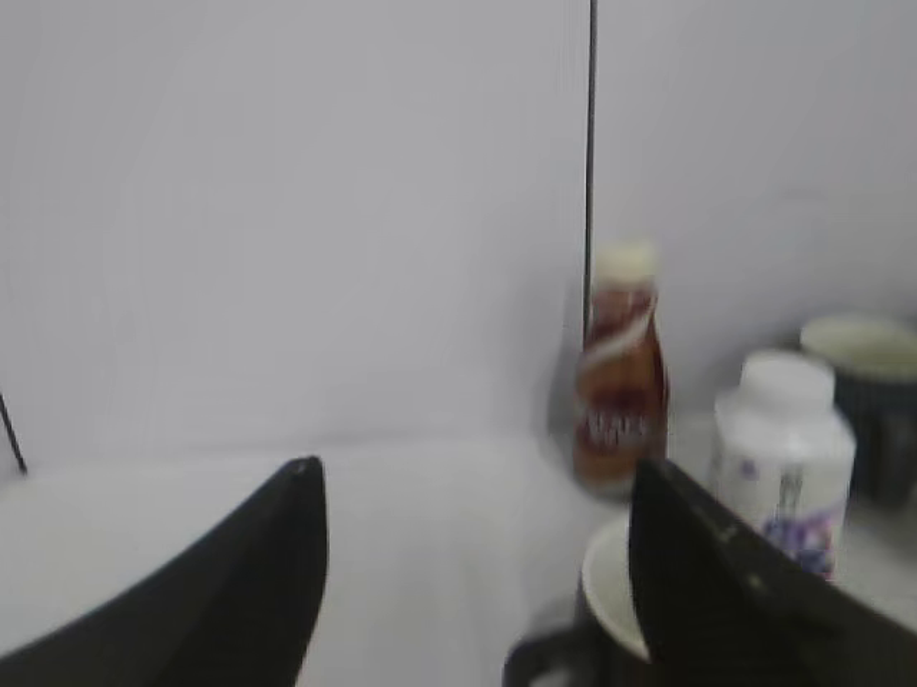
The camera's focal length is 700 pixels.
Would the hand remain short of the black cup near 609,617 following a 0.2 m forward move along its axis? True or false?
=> False.
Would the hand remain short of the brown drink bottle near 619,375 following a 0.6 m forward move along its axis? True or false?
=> False.
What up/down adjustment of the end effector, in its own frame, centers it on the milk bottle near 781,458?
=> 0.098 m down.
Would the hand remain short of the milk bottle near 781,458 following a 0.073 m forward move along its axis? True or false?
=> True.
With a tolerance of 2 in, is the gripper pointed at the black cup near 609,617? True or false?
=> False.
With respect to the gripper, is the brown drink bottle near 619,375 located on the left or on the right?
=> Right.
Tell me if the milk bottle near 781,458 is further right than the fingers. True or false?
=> True.
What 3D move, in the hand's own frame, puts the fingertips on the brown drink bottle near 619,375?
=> 0.088 m to the right, 0.099 m down, 0.267 m forward.
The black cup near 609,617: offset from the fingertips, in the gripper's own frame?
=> 0.050 m to the right, 0.112 m down, 0.097 m forward.
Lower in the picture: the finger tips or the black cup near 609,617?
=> The black cup near 609,617.
